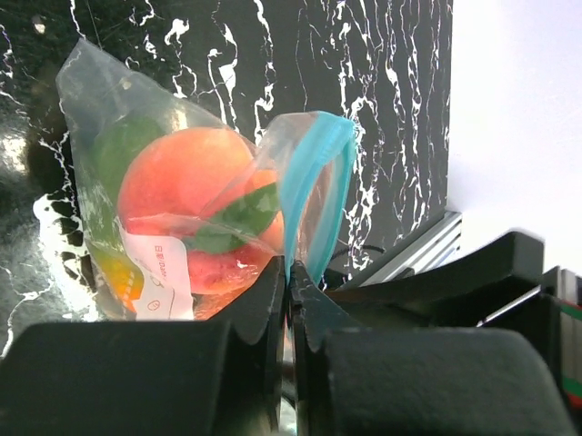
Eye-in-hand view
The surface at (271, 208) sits 14.0 centimetres from the camera.
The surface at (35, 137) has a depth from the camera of 19.5 centimetres.
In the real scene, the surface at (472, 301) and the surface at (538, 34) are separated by 56.5 centimetres, point to point.
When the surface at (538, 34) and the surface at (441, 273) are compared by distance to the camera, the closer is the surface at (441, 273).
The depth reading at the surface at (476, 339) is 3.4 centimetres.
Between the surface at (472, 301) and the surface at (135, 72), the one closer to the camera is the surface at (472, 301).
